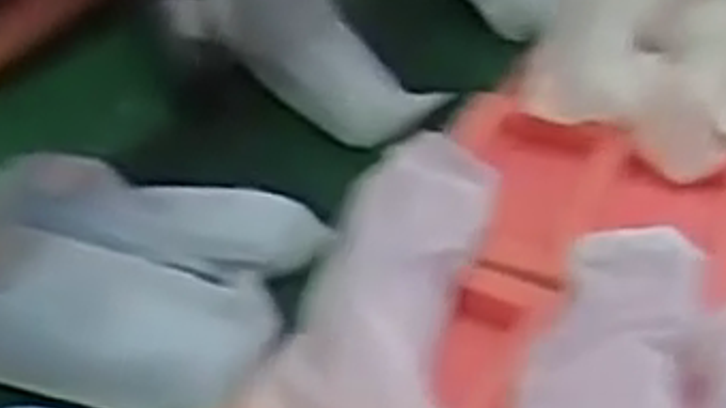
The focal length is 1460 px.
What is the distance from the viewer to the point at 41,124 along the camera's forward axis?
0.925 meters

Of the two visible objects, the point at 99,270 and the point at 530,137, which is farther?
the point at 530,137

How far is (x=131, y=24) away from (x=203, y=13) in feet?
0.164

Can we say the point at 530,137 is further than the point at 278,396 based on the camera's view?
Yes

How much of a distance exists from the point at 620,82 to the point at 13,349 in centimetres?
37.9

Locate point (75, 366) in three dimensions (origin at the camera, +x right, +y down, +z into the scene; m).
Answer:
(-0.133, 0.075, 0.687)

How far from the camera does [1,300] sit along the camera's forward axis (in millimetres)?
691

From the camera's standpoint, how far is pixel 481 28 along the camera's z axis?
1.056m

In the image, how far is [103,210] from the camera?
2.494ft

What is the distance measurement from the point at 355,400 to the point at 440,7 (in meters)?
0.498

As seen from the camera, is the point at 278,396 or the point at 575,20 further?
the point at 575,20

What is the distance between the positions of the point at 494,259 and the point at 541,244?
3.0 cm

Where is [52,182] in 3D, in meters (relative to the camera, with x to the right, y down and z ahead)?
(-0.160, -0.011, 0.759)

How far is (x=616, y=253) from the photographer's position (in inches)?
26.26

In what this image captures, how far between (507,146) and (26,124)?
0.300 metres

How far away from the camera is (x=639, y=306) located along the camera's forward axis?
654mm

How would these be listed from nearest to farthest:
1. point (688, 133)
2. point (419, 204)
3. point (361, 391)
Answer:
point (361, 391)
point (419, 204)
point (688, 133)

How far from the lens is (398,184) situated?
27.77 inches

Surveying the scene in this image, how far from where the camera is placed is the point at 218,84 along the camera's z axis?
3.171 ft

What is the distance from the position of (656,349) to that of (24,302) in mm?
291

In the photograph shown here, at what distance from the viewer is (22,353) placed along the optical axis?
695mm

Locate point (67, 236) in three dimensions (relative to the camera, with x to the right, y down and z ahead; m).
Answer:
(-0.146, 0.016, 0.731)

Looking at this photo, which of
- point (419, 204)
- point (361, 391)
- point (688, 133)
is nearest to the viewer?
point (361, 391)
